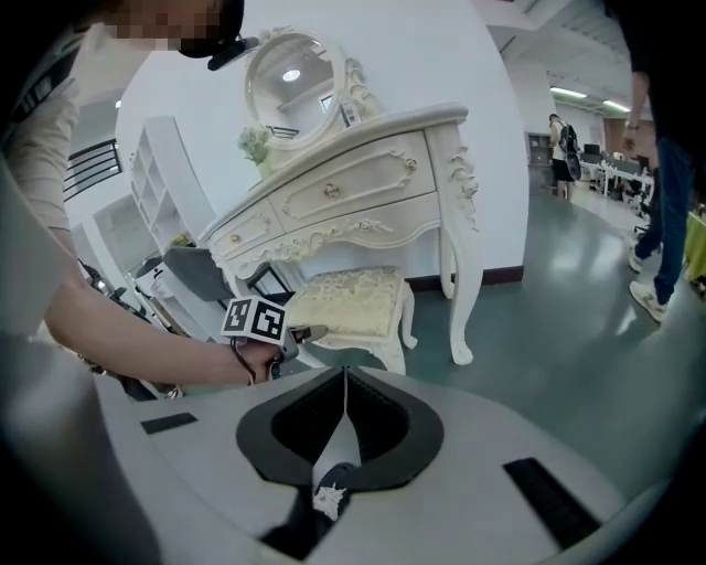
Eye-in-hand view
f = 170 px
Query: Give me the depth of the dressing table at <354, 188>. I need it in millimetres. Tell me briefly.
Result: That's 315 millimeters.
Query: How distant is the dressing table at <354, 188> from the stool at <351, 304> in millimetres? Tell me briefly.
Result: About 261 millimeters apart.
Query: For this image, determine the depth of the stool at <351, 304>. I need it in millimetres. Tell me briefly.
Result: Close to 404 millimeters.
